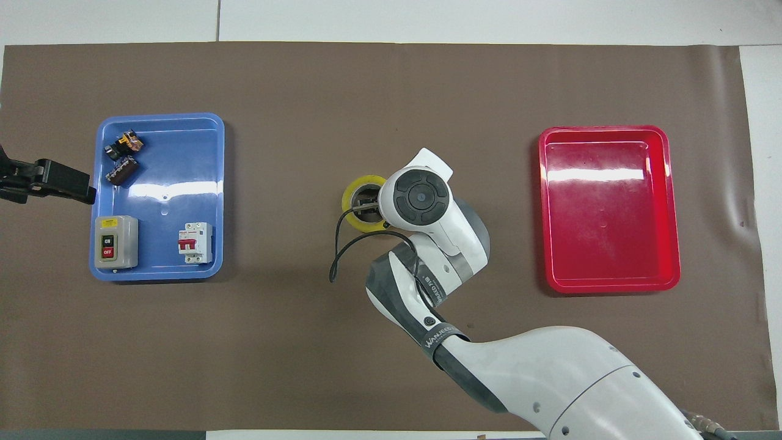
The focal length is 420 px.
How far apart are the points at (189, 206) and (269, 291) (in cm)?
23.6
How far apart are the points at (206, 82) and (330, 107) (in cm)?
27.0
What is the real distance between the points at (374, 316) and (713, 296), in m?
0.683
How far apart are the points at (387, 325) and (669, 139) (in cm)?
68.4
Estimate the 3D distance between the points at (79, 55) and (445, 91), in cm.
79.7
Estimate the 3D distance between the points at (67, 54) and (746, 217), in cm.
147.3
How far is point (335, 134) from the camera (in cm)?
87.7
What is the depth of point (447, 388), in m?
0.818
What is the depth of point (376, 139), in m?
0.877
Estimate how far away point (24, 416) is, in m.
0.807
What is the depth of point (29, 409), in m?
0.809
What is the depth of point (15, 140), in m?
0.880
